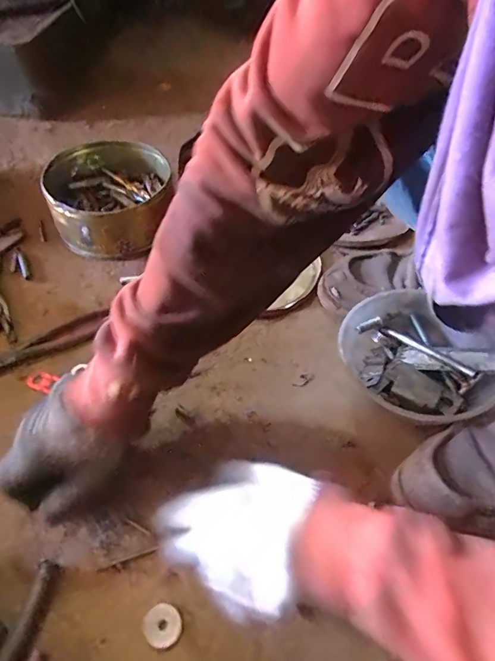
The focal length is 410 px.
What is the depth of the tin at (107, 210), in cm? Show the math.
Endpoints: (40, 190), (173, 190)
True span ≈ 20.8 cm
Apparent span = 173 - 40 = 133 px
Depth = focal length × true span / apparent span = 410 × 20.8 / 133 = 64.1 cm
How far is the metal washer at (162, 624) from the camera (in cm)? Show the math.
Endpoints: (162, 602), (162, 651)
True span ≈ 4.2 cm
Apparent span = 651 - 602 = 49 px
Depth = focal length × true span / apparent span = 410 × 4.2 / 49 = 35.1 cm
